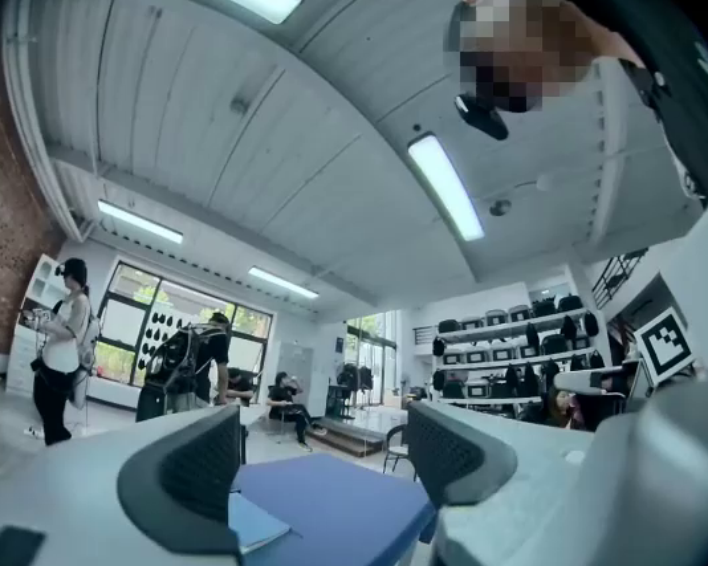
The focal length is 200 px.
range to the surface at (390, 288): 3.84m
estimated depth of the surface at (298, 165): 1.66m
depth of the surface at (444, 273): 3.21m
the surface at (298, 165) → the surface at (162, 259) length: 3.28m
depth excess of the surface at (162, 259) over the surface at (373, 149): 1.25m
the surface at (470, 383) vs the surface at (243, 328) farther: The surface at (243, 328)
